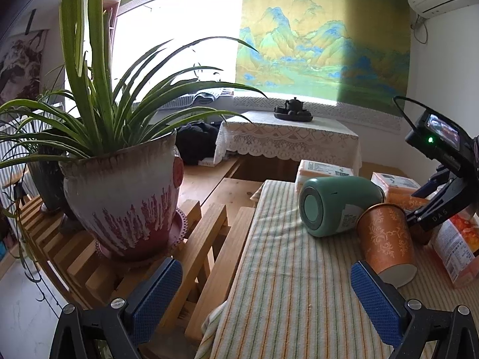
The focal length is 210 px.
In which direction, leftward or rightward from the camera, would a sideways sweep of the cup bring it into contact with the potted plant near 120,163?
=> leftward
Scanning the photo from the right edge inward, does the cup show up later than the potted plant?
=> no
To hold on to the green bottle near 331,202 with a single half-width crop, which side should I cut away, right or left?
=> left
